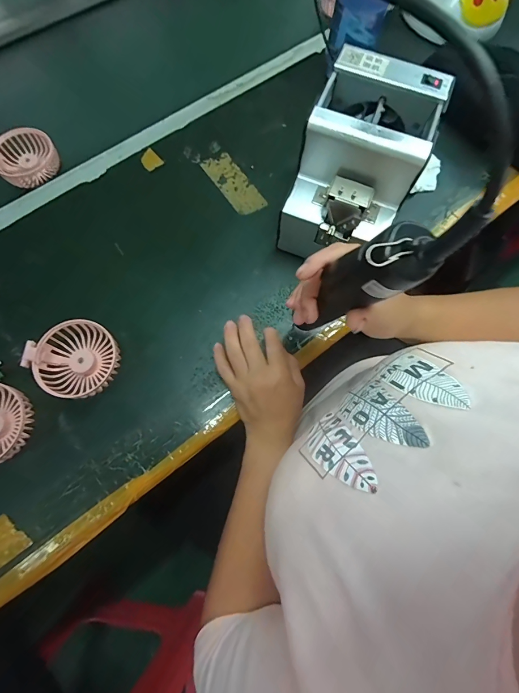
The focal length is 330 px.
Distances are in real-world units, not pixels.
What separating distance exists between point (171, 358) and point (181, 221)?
197mm

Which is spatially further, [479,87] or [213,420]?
[479,87]

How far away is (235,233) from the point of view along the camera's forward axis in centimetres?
45.7

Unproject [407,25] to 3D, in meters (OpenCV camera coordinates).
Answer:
(0.256, -0.554, 0.571)

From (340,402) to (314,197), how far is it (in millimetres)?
235

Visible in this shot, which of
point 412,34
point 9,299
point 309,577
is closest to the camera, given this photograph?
point 309,577

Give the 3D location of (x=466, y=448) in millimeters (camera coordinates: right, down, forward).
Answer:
(135, 67, 216)

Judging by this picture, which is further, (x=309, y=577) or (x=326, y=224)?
(x=326, y=224)

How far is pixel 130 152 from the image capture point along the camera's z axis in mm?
486

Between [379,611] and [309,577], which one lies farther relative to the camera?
[309,577]

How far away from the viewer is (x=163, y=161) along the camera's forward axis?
48.4cm

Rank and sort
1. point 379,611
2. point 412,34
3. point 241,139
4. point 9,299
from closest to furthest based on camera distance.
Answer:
point 379,611
point 9,299
point 241,139
point 412,34

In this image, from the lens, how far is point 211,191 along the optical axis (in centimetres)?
47.4

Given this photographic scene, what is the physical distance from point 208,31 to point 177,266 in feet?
1.999

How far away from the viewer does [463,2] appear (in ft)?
1.709

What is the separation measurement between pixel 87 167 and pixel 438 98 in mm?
459

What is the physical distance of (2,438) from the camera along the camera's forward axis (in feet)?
1.201

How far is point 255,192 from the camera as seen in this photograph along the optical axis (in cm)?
47.3

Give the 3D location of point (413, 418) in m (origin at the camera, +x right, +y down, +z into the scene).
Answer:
(0.117, 0.055, 0.250)

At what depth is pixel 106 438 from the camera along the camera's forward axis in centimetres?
38.1

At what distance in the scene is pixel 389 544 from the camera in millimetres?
204

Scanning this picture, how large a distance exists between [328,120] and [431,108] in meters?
0.116

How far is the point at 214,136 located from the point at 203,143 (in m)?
0.021
